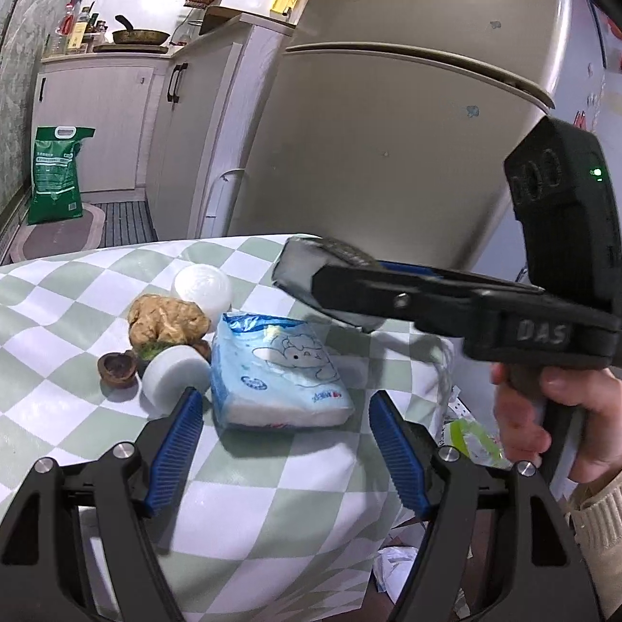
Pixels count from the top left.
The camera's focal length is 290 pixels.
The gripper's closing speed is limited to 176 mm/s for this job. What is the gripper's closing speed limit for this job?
176 mm/s
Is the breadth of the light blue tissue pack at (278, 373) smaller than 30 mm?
No.
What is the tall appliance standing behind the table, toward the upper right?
It is a refrigerator.
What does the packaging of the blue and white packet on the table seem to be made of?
Thin, flexible plastic
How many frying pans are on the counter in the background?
There is one frying pan on the counter.
